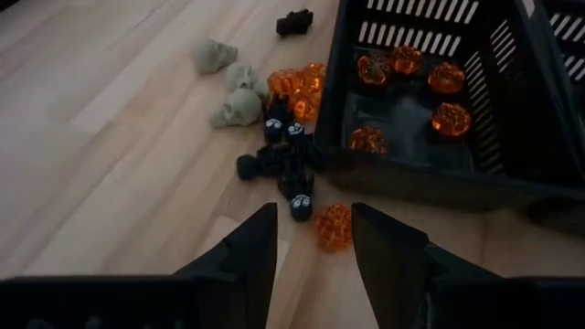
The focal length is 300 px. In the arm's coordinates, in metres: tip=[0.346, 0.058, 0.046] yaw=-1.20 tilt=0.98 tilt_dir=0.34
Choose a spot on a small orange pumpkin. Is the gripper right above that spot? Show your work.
Small orange pumpkin: pixel (334, 227)
Going straight down, the gripper lands at: (310, 262)
Offset right in the picture ≈ 0.013 m
Offset up in the picture ≈ 0.016 m
Picture right, in the arm's axes = (cos(yaw), sin(yaw)) = (cos(-1.20), sin(-1.20)) = (0.362, -0.932)
Picture up, in the arm's axes = (-sin(yaw), cos(yaw)) = (0.932, 0.362)
Move = offset right · picture right + offset up · picture up = 0.013 · (0.362, -0.932) + 0.016 · (0.932, 0.362) = (0.020, -0.006) m
Target = tip + move = (0.346, 0.058) + (0.020, -0.006) = (0.366, 0.052) m
Distance to move = √(0.020² + (-0.006)²) = 0.021 m
Lined up (within 0.02 m)? 0.021 ≥ 0.02, so no
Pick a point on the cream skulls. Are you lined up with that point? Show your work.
Cream skulls: pixel (232, 96)
Going straight down, the gripper lands at: (310, 262)
Offset right in the picture ≈ -0.047 m
Offset up in the picture ≈ 0.094 m
Picture right, in the arm's axes = (cos(yaw), sin(yaw)) = (cos(-1.20), sin(-1.20)) = (0.362, -0.932)
Picture up, in the arm's axes = (-sin(yaw), cos(yaw)) = (0.932, 0.362)
Move = offset right · picture right + offset up · picture up = -0.047 · (0.362, -0.932) + 0.094 · (0.932, 0.362) = (0.071, 0.078) m
Target = tip + move = (0.346, 0.058) + (0.071, 0.078) = (0.417, 0.136) m
Distance to move = √(0.071² + 0.078²) = 0.105 m
Lined up (within 0.02 m)? 0.105 ≥ 0.02, so no
